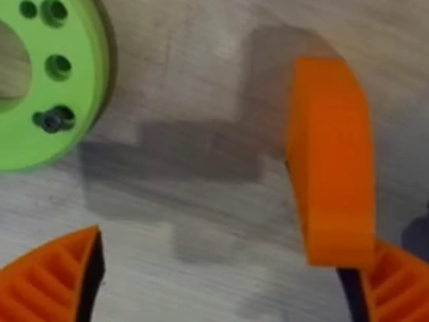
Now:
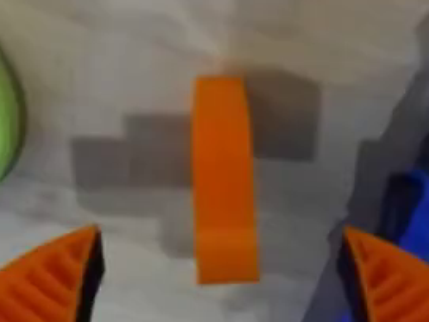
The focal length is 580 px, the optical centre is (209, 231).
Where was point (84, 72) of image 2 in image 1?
[183, 36]
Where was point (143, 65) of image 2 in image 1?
[245, 36]
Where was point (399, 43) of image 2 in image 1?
out of view
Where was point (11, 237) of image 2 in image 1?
[78, 200]
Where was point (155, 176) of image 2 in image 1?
[237, 154]
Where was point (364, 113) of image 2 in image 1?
out of view
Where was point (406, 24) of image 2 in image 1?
out of view
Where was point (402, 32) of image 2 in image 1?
out of view
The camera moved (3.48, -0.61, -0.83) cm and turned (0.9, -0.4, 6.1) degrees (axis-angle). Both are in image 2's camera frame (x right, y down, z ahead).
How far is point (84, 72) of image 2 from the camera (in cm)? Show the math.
Same point in image 1: (183, 36)
Lens distortion: small
Without the rotation = (183, 36) rotated by (-0.9, 0.4, -6.1) degrees = (167, 50)
Parallax in x = 167 - 84 = 83 px
Pixels from centre = 167 - 209 = -42 px
Depth = (focal length * move right - pixels from centre * move ahead) / parallax = (580 * 3.48 - (-42) * (-0.83)) / 83 = (2018.4 - 34.86) / 83 = 1983.54 / 83 = 23.9 cm
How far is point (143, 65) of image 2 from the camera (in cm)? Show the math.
Same point in image 1: (245, 36)
Lens distortion: small
Without the rotation = (245, 36) rotated by (-0.9, 0.4, -6.1) degrees = (229, 43)
Parallax in x = 229 - 143 = 86 px
Pixels from centre = 229 - 209 = 20 px
Depth = (focal length * move right - pixels from centre * move ahead) / parallax = (580 * 3.48 - 20 * (-0.83)) / 86 = (2018.4 - (-16.6)) / 86 = 2035 / 86 = 23.7 cm
